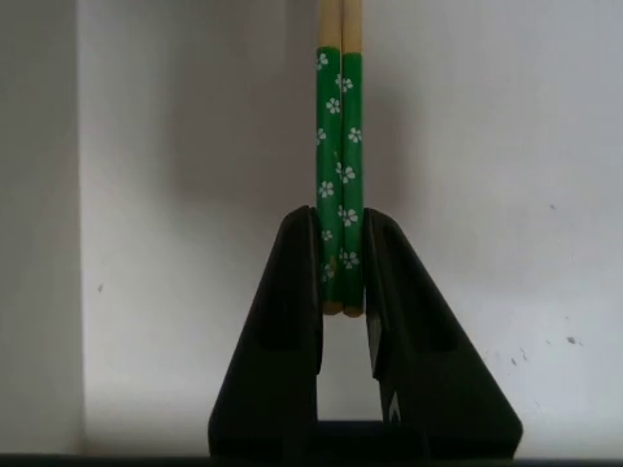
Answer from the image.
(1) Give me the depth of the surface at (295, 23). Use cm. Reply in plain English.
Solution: The estimated depth of the surface at (295, 23) from the camera is 16.2 centimetres.
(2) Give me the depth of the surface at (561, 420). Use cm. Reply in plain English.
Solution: The estimated depth of the surface at (561, 420) from the camera is 19.9 centimetres.
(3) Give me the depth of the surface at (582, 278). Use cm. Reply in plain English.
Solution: The estimated depth of the surface at (582, 278) from the camera is 18.4 centimetres.
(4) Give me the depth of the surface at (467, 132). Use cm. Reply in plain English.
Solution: The estimated depth of the surface at (467, 132) from the camera is 17.5 centimetres.
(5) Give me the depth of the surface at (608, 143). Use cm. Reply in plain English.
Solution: The estimated depth of the surface at (608, 143) from the camera is 17.2 centimetres.
